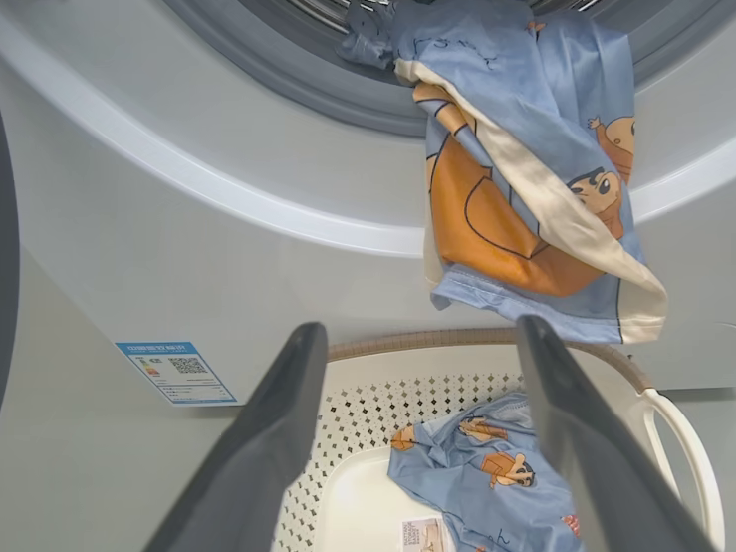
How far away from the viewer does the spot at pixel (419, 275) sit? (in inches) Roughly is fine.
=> 13 inches
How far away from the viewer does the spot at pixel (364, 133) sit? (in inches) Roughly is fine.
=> 11 inches
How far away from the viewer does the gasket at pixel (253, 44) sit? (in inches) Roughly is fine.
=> 9 inches
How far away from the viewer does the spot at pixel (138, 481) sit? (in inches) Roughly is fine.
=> 19 inches
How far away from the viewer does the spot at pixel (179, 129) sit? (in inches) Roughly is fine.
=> 11 inches
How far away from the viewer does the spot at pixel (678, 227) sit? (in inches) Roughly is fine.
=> 11 inches
